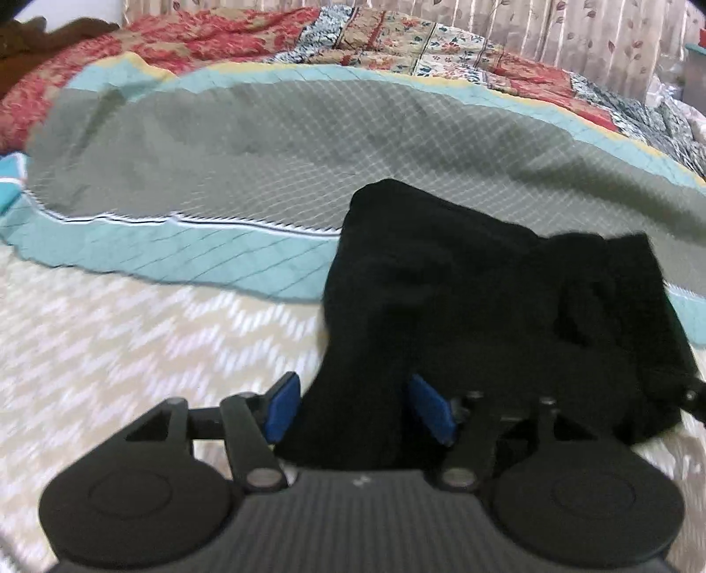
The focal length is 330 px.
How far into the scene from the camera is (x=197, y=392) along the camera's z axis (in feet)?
0.62

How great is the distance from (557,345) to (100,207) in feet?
1.68

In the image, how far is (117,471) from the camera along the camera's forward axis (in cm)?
5.0

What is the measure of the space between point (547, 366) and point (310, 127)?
0.37 metres

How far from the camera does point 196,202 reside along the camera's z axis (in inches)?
12.62

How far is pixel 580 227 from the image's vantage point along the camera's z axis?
0.32 m

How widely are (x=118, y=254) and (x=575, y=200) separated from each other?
54.0cm

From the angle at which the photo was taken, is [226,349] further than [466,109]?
No

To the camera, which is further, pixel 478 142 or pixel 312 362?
pixel 478 142

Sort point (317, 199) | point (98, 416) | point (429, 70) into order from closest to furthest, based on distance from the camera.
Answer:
point (98, 416) < point (317, 199) < point (429, 70)

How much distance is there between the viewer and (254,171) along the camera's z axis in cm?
35.1

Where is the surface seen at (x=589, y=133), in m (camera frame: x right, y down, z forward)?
(0.332, -0.253, 0.349)

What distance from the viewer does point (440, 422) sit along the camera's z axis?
0.352 feet

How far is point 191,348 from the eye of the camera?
21.0cm

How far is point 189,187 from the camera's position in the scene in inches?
13.23

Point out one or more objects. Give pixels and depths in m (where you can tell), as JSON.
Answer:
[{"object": "cream zigzag sheet", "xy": [132, 344], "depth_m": 0.206}, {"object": "red floral blanket", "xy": [220, 35]}, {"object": "black pants", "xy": [463, 282]}]

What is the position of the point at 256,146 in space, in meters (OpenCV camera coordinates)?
(-0.133, -0.201, 0.369)

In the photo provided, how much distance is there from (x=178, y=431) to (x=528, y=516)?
88mm
